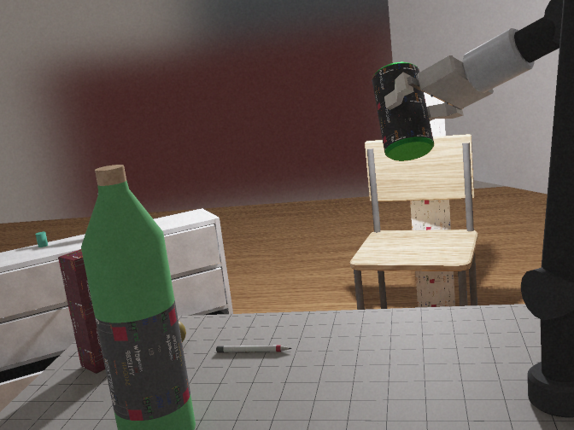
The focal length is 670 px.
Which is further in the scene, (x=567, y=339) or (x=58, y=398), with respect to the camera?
(x=58, y=398)

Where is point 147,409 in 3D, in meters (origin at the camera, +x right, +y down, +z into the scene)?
(-0.150, 0.210, 0.711)

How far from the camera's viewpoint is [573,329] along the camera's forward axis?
69.5 centimetres

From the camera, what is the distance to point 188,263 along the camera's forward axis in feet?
7.02

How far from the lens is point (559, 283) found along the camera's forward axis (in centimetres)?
67.5

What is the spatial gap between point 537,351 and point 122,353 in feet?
1.68

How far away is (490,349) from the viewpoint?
87.0cm

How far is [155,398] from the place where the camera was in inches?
27.99

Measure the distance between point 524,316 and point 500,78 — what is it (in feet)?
1.13

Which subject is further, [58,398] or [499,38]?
[58,398]

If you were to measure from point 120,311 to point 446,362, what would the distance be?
41.8cm

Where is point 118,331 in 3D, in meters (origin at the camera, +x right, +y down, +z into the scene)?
(-0.176, 0.122, 0.689)

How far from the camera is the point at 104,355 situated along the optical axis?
28.10 inches

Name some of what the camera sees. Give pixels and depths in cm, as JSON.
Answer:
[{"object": "bottle", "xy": [135, 310], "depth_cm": 68.4}, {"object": "can", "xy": [404, 118], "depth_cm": 88.2}, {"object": "pen", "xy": [251, 348], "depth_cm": 93.3}]

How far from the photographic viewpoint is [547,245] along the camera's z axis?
2.235ft

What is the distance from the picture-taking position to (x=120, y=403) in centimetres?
71.8

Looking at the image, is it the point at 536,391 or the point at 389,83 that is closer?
the point at 536,391

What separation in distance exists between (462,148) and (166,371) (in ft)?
7.04
